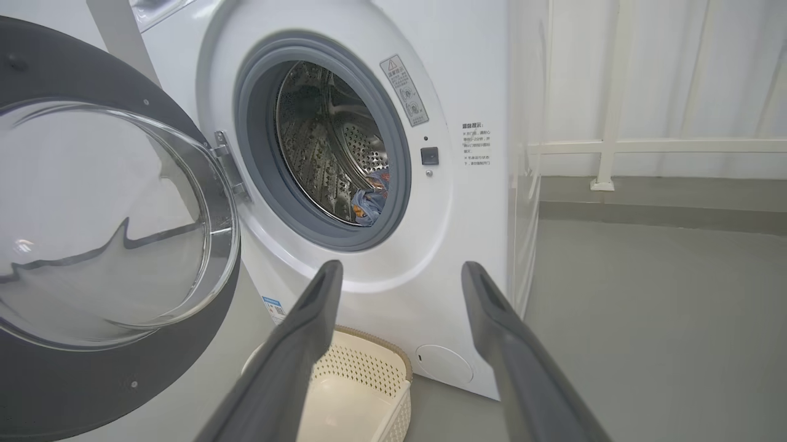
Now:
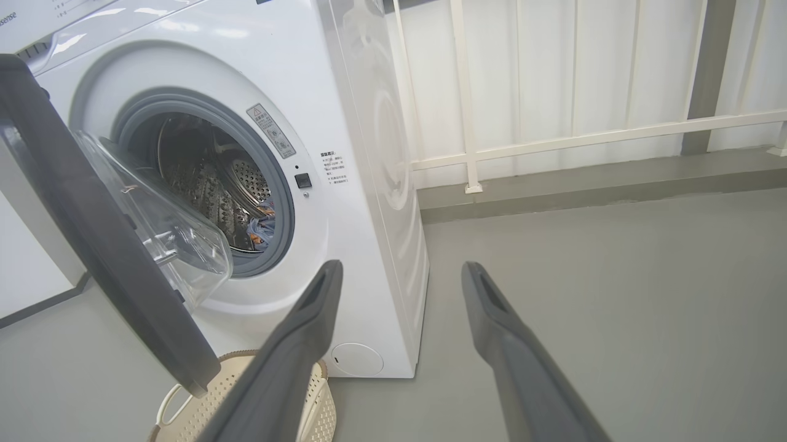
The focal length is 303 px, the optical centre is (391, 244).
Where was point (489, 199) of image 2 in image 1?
[620, 201]
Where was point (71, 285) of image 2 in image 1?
[192, 219]
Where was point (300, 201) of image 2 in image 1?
[420, 179]
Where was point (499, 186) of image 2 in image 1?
[635, 186]
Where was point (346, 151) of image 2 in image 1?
[498, 126]
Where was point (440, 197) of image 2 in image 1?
[558, 189]
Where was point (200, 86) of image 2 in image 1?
[333, 31]
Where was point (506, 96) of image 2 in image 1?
[671, 75]
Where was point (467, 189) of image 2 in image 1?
[594, 185]
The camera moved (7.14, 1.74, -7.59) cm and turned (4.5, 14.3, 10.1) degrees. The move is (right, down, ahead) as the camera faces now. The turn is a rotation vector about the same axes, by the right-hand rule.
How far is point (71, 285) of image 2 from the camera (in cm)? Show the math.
Match in image 1: (192, 219)
Lens distortion: too large to triangulate
Estimated depth ≈ 158.3 cm
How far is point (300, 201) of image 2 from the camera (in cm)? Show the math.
Match in image 1: (420, 179)
Lens distortion: small
Without the rotation = (420, 179) rotated by (-4.5, -14.3, -10.1) degrees = (335, 206)
Disparity in x = 335 − 300 = 35 px
Pixels from centre = 335 − 391 = -56 px
Depth = (focal length × move right − pixels from centre × move ahead) / disparity = (303 × 7.14 − (-56) × (-7.59)) / 35 = (2163.42 − 425.04) / 35 = 1738.38 / 35 = 49.7 cm
